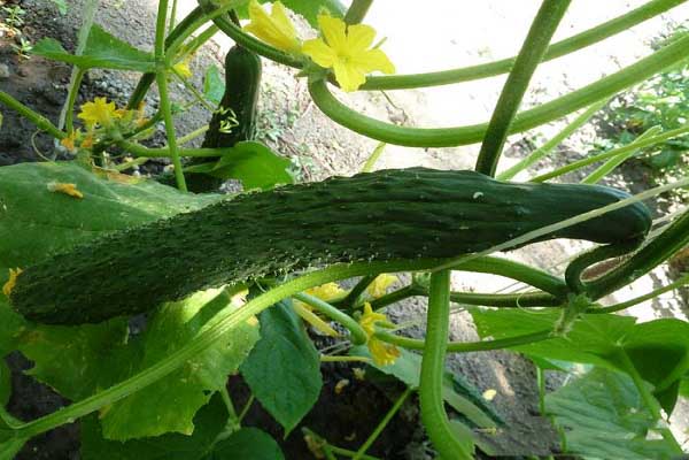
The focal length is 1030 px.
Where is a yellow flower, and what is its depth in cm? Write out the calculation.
Position in the image: (347, 52)
Edges: (307, 40), (393, 73)
Size in pixels = √((393 − 307)² + (73 − 40)²) = 92 px
Real size ≈ 4.2 cm
Depth = focal length × real size ÷ size in pixels = 1030 × 4.2 ÷ 92 = 47.0 cm
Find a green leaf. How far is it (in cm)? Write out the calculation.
Position in the image: (185, 380)
Edges: (120, 439), (231, 297)
Size in pixels = √((231 − 120)² + (439 − 297)²) = 180 px
Real size ≈ 9.5 cm
Depth = focal length × real size ÷ size in pixels = 1030 × 9.5 ÷ 180 = 54.4 cm
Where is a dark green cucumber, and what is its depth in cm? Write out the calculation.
Position in the image: (309, 237)
Edges: (15, 288), (640, 205)
Size in pixels = √((640 − 15)² + (288 − 205)²) = 630 px
Real size ≈ 28.9 cm
Depth = focal length × real size ÷ size in pixels = 1030 × 28.9 ÷ 630 = 47.2 cm
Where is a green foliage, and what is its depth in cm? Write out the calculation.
Position in the image: (284, 367)
Edges: (277, 304), (289, 430)
Size in pixels = √((289 − 277)² + (430 − 304)²) = 127 px
Real size ≈ 7.7 cm
Depth = focal length × real size ÷ size in pixels = 1030 × 7.7 ÷ 127 = 62.4 cm
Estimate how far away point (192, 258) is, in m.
0.501
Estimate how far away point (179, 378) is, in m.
0.543
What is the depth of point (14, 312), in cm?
56.2
